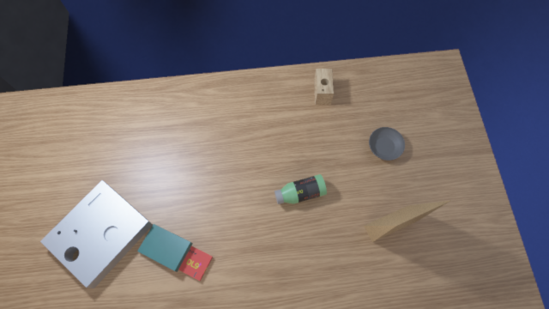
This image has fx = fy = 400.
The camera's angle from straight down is 21°.
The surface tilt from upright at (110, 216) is 90°.
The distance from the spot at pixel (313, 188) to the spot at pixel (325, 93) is 9 in.
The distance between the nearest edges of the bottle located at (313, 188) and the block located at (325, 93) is 7 in.
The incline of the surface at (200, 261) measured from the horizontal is 0°.
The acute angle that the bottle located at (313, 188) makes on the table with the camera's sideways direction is 16°.
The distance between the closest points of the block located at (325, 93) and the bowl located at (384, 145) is 5 in.
